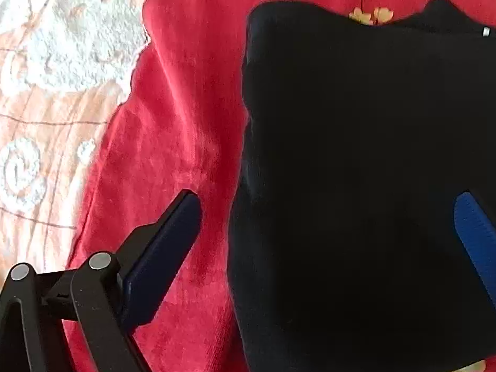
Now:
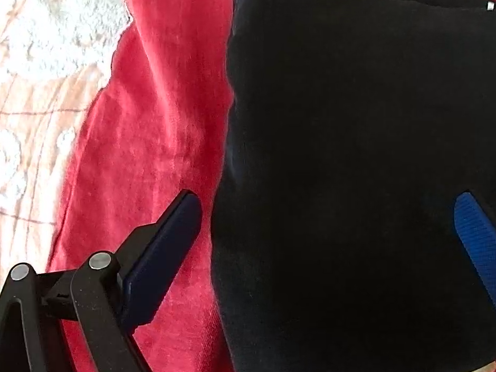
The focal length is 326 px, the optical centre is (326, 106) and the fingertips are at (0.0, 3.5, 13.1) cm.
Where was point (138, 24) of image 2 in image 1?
[157, 45]
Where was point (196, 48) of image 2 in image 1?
[212, 71]
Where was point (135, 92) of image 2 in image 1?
[155, 109]
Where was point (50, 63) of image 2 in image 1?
[69, 76]
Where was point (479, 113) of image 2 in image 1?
[471, 133]
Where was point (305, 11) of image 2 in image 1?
[314, 41]
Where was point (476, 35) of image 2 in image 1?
[472, 59]
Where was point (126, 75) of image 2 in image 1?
[145, 92]
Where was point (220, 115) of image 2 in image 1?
[235, 133]
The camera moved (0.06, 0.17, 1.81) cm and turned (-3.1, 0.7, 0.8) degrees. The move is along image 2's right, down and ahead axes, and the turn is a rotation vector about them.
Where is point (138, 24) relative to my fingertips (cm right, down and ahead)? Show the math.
Match in image 1: (157, 45)
Lens distortion: too large to triangulate
Depth ≈ 18.4 cm
Right of the camera ≈ -12.4 cm
Down from the camera ≈ -5.5 cm
Offset = (right, down, depth) - fingertips = (-12.4, -5.5, 18.4) - (0.0, 3.5, 13.1) = (-12.4, -9.0, 5.3) cm
Between the fingers? no
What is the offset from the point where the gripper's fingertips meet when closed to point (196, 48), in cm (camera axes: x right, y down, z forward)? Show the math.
Match in image 1: (212, 71)
Lens distortion: too large to triangulate
Depth ≈ 18.2 cm
Right of the camera ≈ -7.8 cm
Down from the camera ≈ -3.5 cm
Offset = (right, down, depth) - fingertips = (-7.8, -3.5, 18.2) - (0.0, 3.5, 13.1) = (-7.8, -7.0, 5.1) cm
Between the fingers? no
